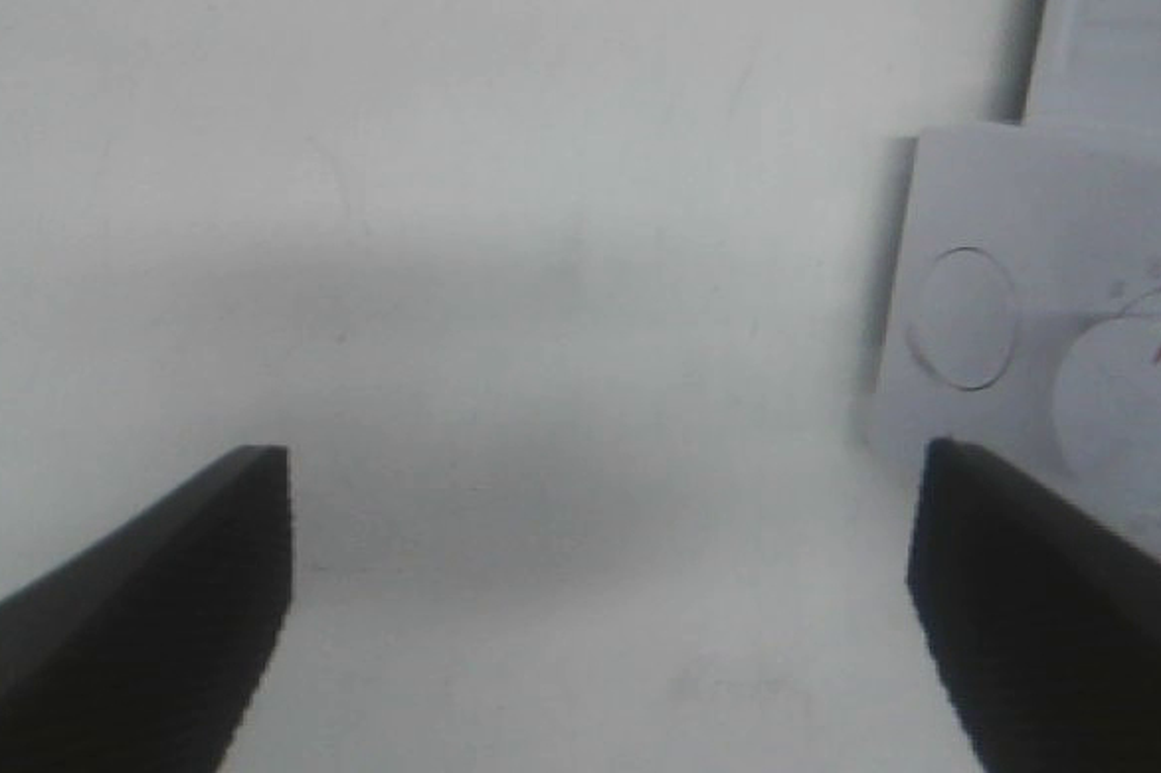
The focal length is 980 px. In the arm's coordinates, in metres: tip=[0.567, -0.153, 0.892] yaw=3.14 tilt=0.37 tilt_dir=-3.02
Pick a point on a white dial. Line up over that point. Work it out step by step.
White dial: pixel (1156, 406)
Where the gripper would land: (395, 227)
Gap right in the picture: about 0.118 m
Gap up in the picture: about -0.016 m
Picture right, in the arm's axes = (cos(yaw), sin(yaw)) = (cos(3.14), sin(3.14)) = (-1.000, 0.002)
Picture up, in the arm's axes = (-sin(yaw), cos(yaw)) = (-0.002, -1.000)
Move = gap right * picture right + gap up * picture up = 0.118 * (-1.000, 0.002) + (-0.016) * (-0.002, -1.000) = (-0.118, 0.016) m
Target = tip + move = (0.567, -0.153) + (-0.118, 0.016) = (0.449, -0.137) m
Distance to move = sqrt((-0.118)^2 + 0.016^2) = 0.119 m
Lined up to begin with (within 0.02 m)? 0.119 >= 0.02, so no
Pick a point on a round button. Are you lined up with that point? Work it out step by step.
Round button: pixel (962, 317)
Where the gripper would land: (395, 227)
Gap right in the picture: about 0.135 m
Gap up in the picture: about -0.026 m
Picture right, in the arm's axes = (cos(yaw), sin(yaw)) = (cos(3.14), sin(3.14)) = (-1.000, 0.002)
Picture up, in the arm's axes = (-sin(yaw), cos(yaw)) = (-0.002, -1.000)
Move = gap right * picture right + gap up * picture up = 0.135 * (-1.000, 0.002) + (-0.026) * (-0.002, -1.000) = (-0.135, 0.026) m
Target = tip + move = (0.567, -0.153) + (-0.135, 0.026) = (0.432, -0.127) m
Distance to move = sqrt((-0.135)^2 + 0.026^2) = 0.137 m
Lined up (within 0.02 m)? 0.137 >= 0.02, so no
